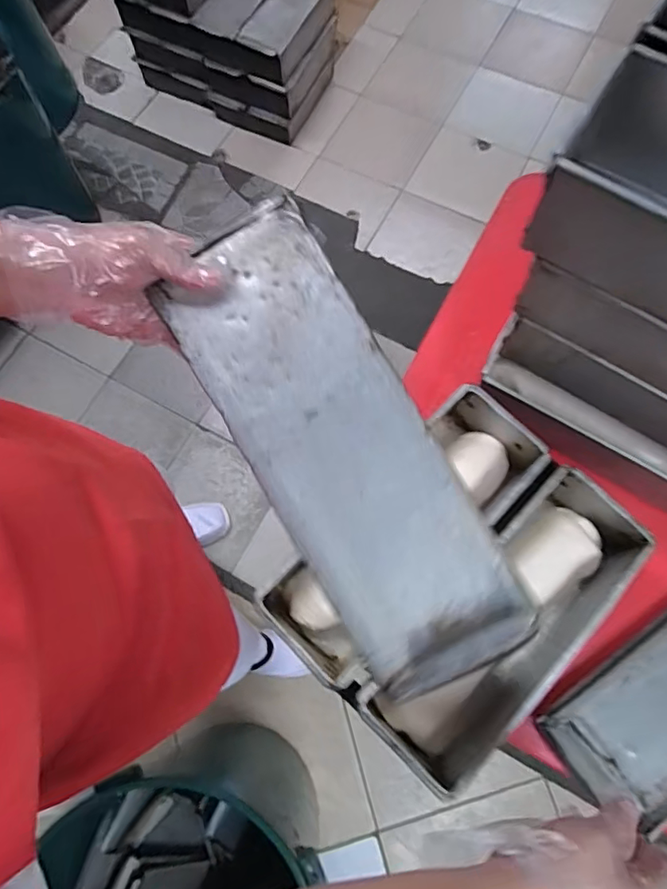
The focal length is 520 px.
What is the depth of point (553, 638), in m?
0.528
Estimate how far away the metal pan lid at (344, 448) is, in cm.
39.5
